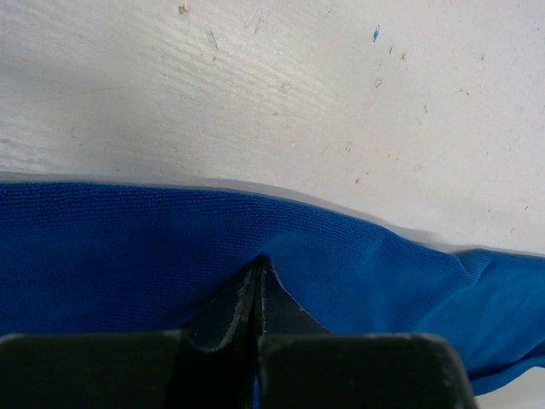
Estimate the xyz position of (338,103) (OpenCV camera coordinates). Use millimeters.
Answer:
(26, -44, 140)

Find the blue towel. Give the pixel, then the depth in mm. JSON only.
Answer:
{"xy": [128, 256], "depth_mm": 126}

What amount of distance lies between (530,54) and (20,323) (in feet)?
0.881

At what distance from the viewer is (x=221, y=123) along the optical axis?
12.3 cm

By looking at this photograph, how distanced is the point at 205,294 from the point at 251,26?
0.353 ft

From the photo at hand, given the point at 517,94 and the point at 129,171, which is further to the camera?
the point at 517,94

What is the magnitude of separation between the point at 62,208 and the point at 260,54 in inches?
3.38

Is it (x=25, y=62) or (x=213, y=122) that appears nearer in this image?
(x=25, y=62)

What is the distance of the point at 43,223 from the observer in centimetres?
10.8

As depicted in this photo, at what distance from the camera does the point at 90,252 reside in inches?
4.67

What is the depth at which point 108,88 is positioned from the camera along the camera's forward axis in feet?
0.340

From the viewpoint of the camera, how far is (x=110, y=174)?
11.3cm

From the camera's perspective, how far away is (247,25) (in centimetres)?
11.4

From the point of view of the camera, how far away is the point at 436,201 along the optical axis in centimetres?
19.2

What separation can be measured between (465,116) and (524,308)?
21.1 centimetres

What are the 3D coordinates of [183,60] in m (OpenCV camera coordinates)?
(-0.031, -0.049, 0.110)

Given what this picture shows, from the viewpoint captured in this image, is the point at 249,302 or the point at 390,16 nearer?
the point at 249,302

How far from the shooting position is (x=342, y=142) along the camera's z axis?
0.149m
